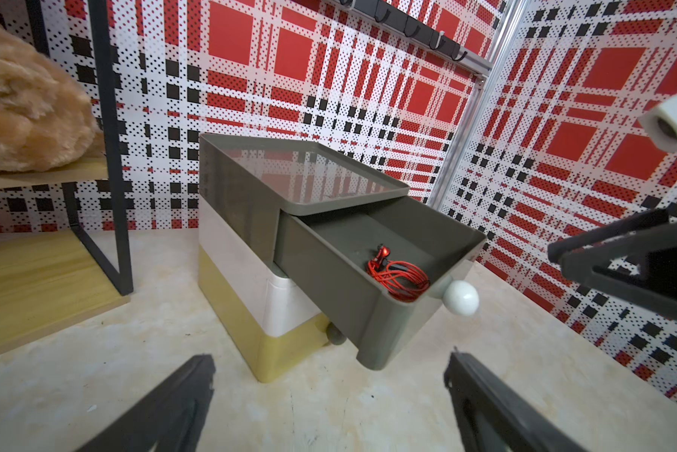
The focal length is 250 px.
Question: Direction check: does moving the tan plush toy seen at column 31, row 127 to the drawer seen at column 344, row 292 mean going left or right in the image?
Answer: right

Question: Looking from the drawer seen at column 344, row 292 in the image, is the tan plush toy seen at column 31, row 127 up or down?
Answer: up

Question: Would a 5 cm forward shift leave the gripper's fingertips short of the drawer seen at column 344, row 292?
Answer: yes

